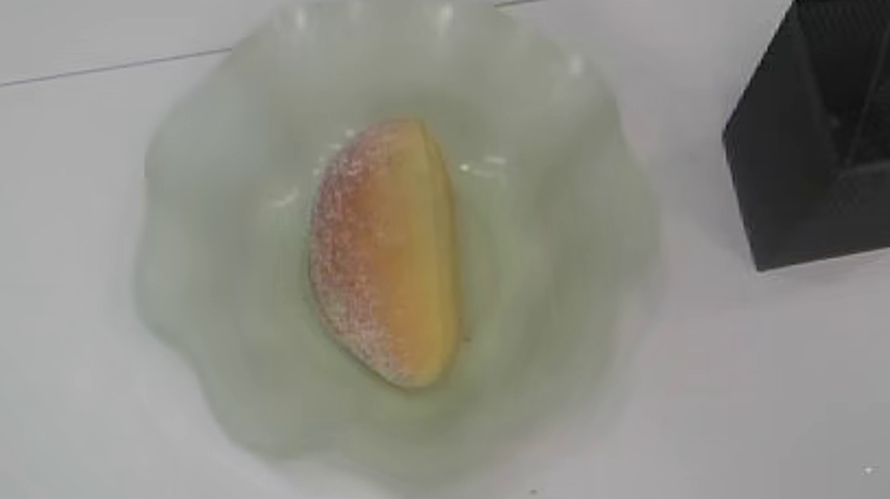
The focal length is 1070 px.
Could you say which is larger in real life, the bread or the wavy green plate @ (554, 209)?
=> the wavy green plate
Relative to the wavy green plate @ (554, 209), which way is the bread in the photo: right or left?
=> left
